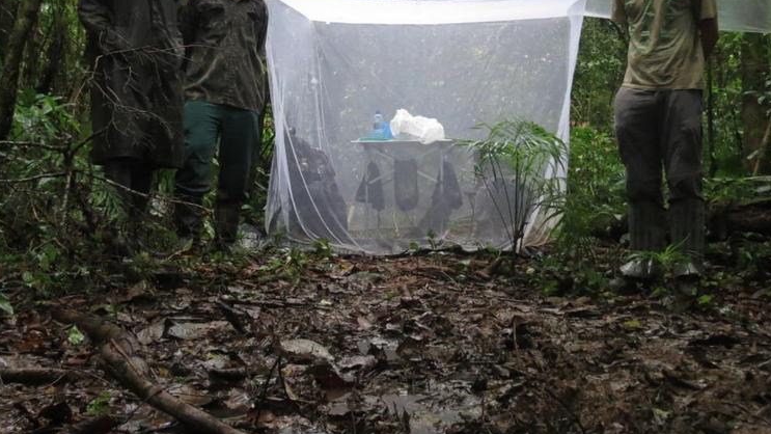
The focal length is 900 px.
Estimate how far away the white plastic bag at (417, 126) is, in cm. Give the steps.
Edges: (389, 122), (444, 131)
Physical size ~ 27.3 cm
Size in the image = sqrt((444 - 389)**2 + (131 - 122)**2) = 56 px
Depth = focal length * physical size / size in the image = 900 * 27.3 / 56 = 438.8 cm
